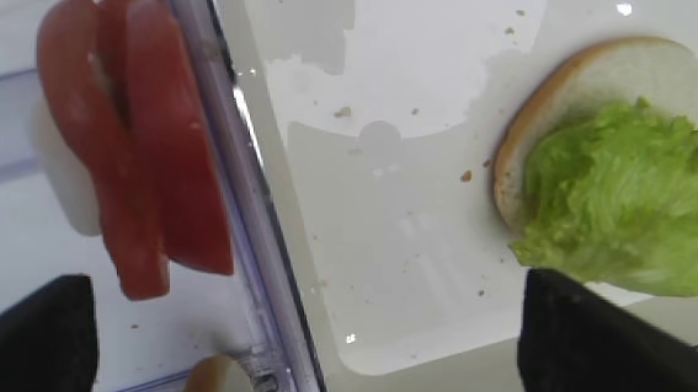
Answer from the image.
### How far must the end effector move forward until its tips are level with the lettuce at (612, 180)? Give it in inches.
Around 3.5 inches to go.

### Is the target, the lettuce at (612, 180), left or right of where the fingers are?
The answer is right.

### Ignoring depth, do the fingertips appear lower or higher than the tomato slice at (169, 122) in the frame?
In the frame, the fingertips appear lower than the tomato slice at (169, 122).

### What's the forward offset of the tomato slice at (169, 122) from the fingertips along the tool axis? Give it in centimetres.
3.2 centimetres forward.

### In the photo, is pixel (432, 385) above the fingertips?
No.

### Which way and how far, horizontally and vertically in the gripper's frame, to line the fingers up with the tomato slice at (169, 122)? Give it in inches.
In the gripper's frame, pointing the fingers straight at the tomato slice at (169, 122) calls for a shift of 1.3 inches left and 1.2 inches up.

